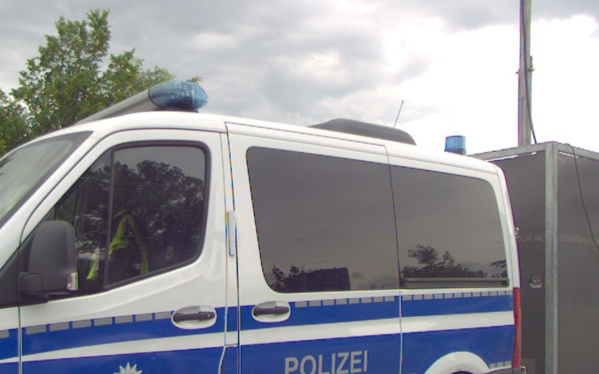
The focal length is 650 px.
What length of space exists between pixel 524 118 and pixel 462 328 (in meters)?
3.50

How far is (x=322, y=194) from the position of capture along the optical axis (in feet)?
12.2

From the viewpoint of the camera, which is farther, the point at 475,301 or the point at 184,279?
the point at 475,301

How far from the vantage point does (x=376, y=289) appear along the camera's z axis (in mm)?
4079

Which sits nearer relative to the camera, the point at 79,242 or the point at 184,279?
the point at 184,279

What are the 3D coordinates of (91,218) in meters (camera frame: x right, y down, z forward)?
(-1.46, 0.20, 4.42)

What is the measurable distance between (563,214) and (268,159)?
4.15 meters

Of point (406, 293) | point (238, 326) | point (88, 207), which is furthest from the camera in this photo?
point (88, 207)

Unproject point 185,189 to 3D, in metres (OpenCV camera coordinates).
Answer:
(-0.61, 0.01, 3.44)

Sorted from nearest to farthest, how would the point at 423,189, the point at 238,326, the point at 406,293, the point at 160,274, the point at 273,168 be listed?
the point at 160,274 → the point at 238,326 → the point at 273,168 → the point at 406,293 → the point at 423,189

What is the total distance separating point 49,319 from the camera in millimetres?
2624

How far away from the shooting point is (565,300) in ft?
22.6

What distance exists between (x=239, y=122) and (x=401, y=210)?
187cm

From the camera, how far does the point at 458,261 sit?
477 centimetres

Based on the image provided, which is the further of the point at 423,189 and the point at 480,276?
the point at 423,189

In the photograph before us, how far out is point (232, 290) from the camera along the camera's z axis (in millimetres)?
3346

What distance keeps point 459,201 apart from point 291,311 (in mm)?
1817

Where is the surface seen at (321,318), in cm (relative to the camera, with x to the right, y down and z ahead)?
(12, 72, 372)

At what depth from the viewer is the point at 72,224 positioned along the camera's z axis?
14.7 feet

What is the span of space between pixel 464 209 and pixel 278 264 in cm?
181

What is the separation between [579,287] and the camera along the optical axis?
6.97 m

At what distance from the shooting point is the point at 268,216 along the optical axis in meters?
3.50

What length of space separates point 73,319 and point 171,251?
0.81 metres
